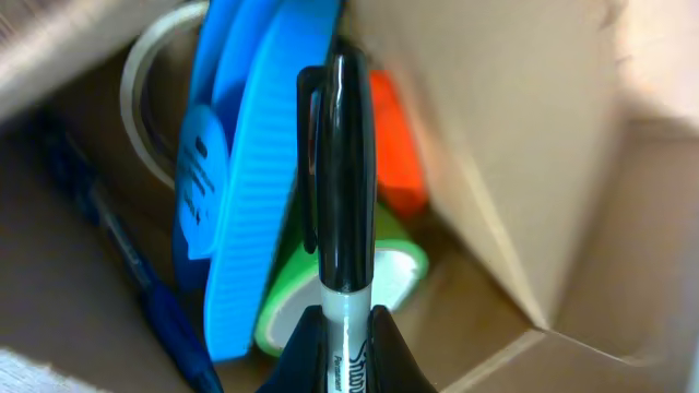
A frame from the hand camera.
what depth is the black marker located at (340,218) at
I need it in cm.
About 7.4 centimetres
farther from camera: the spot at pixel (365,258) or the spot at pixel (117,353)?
The spot at pixel (117,353)
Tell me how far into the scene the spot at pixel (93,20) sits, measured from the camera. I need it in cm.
About 7.8 centimetres
